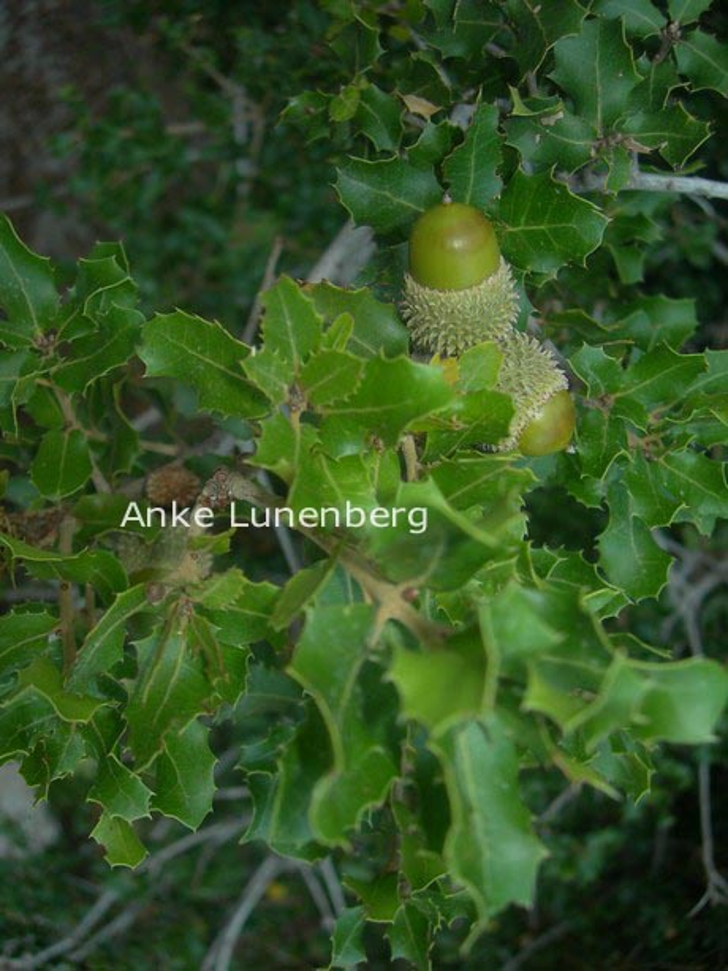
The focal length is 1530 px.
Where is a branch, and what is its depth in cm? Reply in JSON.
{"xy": [334, 549], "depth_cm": 27.9}
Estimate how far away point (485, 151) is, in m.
0.333
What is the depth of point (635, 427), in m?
0.359
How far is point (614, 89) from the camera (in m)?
0.349
